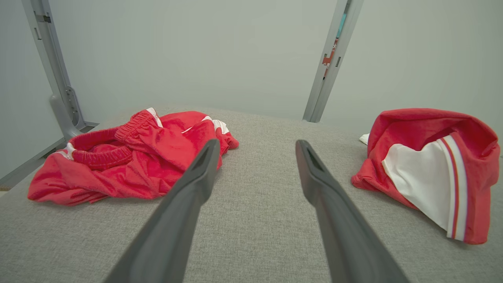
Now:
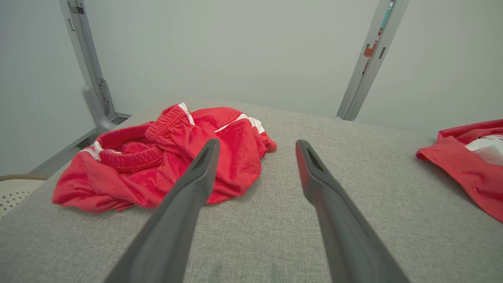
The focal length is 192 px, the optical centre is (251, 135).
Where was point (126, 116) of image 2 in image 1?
[94, 125]
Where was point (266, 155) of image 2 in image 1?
[228, 151]
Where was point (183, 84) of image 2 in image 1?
[155, 91]
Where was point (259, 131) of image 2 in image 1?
[223, 131]
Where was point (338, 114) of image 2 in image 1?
[304, 117]
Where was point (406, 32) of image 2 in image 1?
[356, 43]
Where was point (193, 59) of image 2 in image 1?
[165, 67]
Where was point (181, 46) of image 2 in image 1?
[152, 55]
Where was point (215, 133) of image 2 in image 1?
[182, 133]
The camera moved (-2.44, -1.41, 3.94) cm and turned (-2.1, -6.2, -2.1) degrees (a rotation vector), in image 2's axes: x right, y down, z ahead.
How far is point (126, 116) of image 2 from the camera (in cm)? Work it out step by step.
In image 1: (94, 125)
Lens distortion: small
Corrected for the turn = (94, 125) rotated by (2.1, 6.2, 2.1) degrees = (126, 114)
Disparity in y = 114 - 116 = -2 px, too small to triangulate
Depth ~ 86.3 cm
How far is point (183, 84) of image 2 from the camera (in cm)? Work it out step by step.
In image 1: (155, 91)
Lens distortion: small
Corrected for the turn = (155, 91) rotated by (2.1, 6.2, 2.1) degrees = (181, 83)
Disparity in x = 181 - 183 = -2 px, too small to triangulate
Depth ~ 73.9 cm
